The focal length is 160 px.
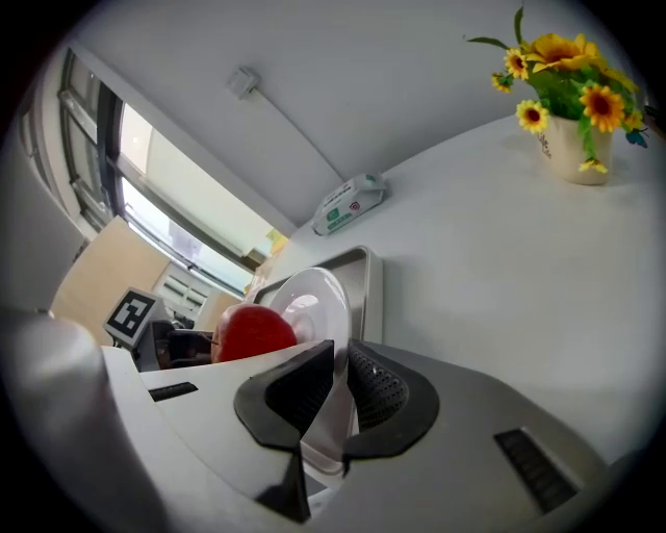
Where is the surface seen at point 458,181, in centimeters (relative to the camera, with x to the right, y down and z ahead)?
(19.2, -13.4, 20.1)

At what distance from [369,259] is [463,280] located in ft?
0.348

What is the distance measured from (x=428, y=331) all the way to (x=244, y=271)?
6.100 ft

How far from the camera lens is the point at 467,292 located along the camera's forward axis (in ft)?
0.413

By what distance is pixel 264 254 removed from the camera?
152.8 centimetres

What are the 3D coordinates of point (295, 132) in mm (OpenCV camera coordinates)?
(-142, -422, 406)

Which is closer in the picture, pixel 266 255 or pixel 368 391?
pixel 368 391

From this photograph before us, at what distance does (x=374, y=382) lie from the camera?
0.245ft

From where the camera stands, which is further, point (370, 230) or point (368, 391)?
point (370, 230)

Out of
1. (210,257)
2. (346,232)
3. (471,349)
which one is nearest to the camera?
(471,349)

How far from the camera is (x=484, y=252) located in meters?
0.131

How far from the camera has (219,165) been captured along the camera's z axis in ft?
1.512

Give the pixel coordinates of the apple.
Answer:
(250,331)

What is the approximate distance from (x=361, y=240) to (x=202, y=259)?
2070 millimetres

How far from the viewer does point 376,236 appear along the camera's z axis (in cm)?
26.3

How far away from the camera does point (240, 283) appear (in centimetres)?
183.9

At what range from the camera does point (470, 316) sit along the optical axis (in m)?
0.113

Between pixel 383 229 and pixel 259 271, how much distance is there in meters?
0.846
